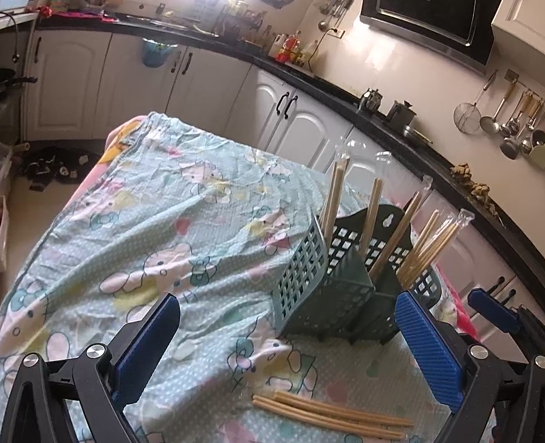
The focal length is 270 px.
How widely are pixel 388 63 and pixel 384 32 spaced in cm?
26.1

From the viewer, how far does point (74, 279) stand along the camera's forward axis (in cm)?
21.4

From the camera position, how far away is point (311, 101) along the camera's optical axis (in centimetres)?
109.7

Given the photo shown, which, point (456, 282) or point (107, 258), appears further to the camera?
point (456, 282)

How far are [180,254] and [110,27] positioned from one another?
4.088ft

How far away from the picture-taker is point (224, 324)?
0.265 meters

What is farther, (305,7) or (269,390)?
(305,7)

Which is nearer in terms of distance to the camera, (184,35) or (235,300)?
(235,300)

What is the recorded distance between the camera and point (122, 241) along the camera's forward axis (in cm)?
27.1

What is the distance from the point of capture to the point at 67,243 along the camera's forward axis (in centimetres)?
23.9

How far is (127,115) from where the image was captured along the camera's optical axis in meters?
1.205

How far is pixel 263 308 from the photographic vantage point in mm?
302

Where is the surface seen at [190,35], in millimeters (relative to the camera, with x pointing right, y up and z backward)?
(-453, 1005, -1134)

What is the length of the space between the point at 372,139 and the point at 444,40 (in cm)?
84.2

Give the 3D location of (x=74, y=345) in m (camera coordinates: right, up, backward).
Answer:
(-0.180, -0.110, -0.171)

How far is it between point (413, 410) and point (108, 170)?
56.1 cm

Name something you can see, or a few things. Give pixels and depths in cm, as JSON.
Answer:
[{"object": "pale blue cartoon-print tablecloth", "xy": [146, 226], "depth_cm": 30.4}]

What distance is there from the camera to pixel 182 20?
1264mm
